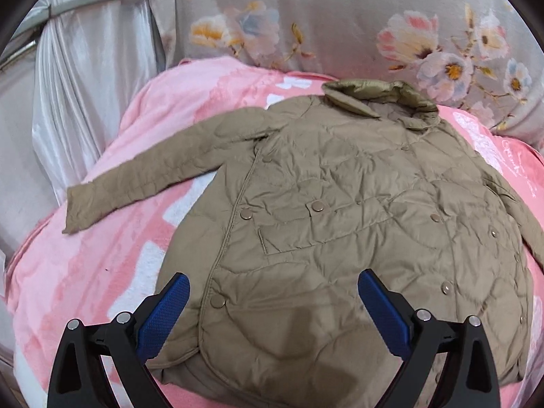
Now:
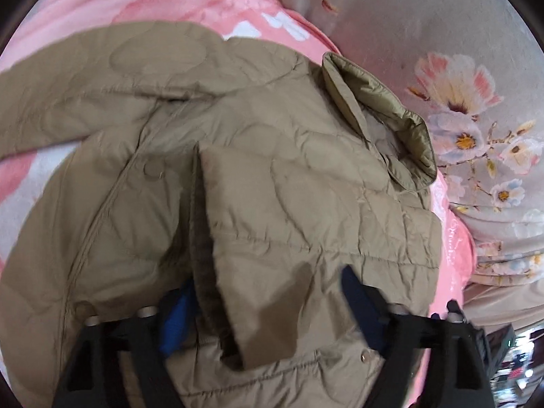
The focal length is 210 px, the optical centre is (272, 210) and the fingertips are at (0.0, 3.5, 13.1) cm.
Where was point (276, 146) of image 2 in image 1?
[319, 137]
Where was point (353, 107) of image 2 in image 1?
[356, 104]
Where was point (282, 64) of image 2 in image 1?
[303, 105]
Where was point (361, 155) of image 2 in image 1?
[374, 124]
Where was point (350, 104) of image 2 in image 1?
[353, 104]
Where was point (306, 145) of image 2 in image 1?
[335, 131]
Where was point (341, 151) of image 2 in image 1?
[359, 127]
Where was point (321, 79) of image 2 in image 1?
[330, 101]
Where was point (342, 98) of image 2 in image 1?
[346, 104]
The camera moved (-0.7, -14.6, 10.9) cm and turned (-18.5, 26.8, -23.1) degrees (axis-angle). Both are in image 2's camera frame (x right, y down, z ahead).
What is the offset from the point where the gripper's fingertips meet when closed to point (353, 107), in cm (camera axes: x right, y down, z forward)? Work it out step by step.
In image 1: (356, 104)
Lens distortion: large, but it mostly cancels out here
With the camera's turn undone = (356, 104) rotated by (18.5, -26.8, 23.1) degrees = (313, 51)
Disparity in y = 51 - 107 = -56 px
Pixels from centre = 51 - 210 = -159 px
Depth = (focal length * move down - pixels from centre * move ahead) / disparity = (210 * (-14.6) - (-159) * 10.9) / (-56) = (-3066 - (-1733.1)) / (-56) = -1332.9 / (-56) = 23.8 cm
Right of the camera ~ 10.7 cm
Down from the camera ~ -13.5 cm
From the fingertips = (right, down, depth) - fingertips = (10.7, -13.5, 23.8) - (0.0, 3.5, 13.1) = (10.7, -17.0, 10.7) cm
Would the fingertips close on that exact spot? no
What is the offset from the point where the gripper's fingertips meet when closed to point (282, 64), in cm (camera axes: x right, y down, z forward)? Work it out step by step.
In image 1: (303, 105)
Lens distortion: too large to triangulate
Depth by eye ~ 20.8 cm
Right of the camera ~ 1.2 cm
Down from the camera ~ -17.6 cm
From the fingertips = (right, down, depth) - fingertips = (1.2, -17.6, 20.8) - (0.0, 3.5, 13.1) = (1.2, -21.1, 7.7) cm
Would the fingertips close on that exact spot? no
